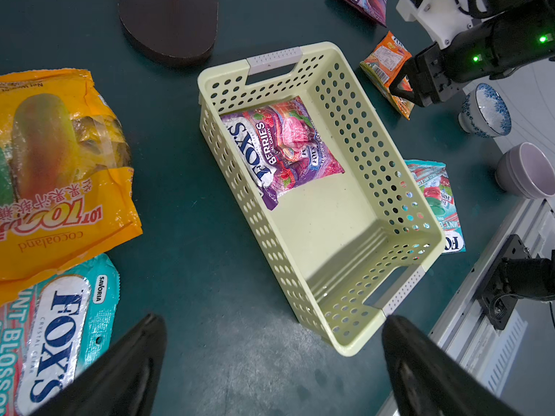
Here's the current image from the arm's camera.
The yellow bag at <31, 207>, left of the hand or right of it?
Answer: left
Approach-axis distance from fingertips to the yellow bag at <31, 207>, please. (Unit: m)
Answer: 0.11
